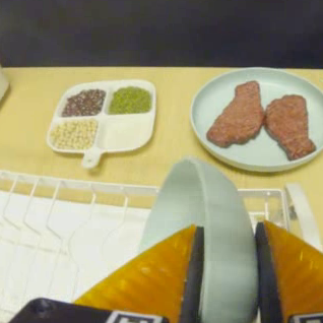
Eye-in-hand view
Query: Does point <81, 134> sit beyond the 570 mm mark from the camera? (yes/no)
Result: No.
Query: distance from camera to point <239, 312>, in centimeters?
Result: Around 10.5 cm.
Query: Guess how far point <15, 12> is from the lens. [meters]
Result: Around 0.570 m.
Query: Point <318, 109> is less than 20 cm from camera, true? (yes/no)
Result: No.
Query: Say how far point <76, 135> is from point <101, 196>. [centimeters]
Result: Around 11.5 cm.
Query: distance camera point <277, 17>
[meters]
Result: Around 0.514 m.
